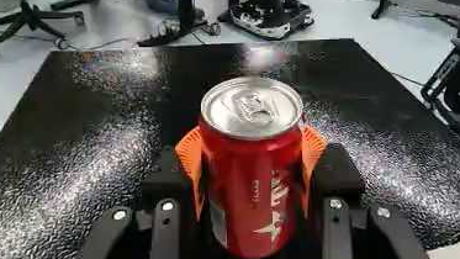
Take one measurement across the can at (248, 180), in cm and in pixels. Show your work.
Physical size ≈ 11.4 cm
Endpoints: (247, 258), (251, 77)
Apparent size = sqrt((251 - 247)^2 + (258 - 77)^2) = 181 px
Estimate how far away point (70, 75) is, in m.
0.35
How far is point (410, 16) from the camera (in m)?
3.01
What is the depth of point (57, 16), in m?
2.13
